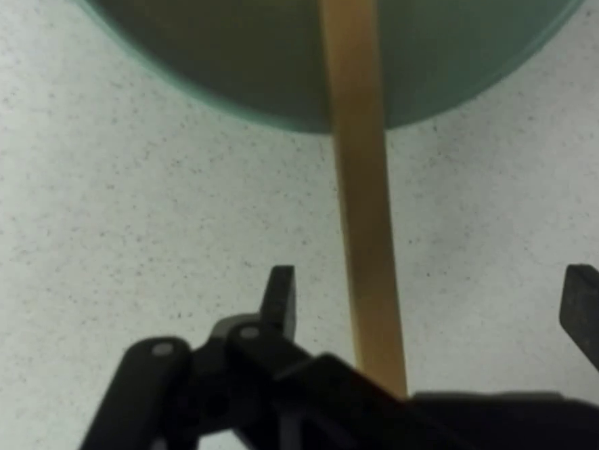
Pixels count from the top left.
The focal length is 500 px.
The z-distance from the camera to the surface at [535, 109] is 266 millimeters.
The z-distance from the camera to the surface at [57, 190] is 244 millimeters.
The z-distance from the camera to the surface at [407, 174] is 273 millimeters.
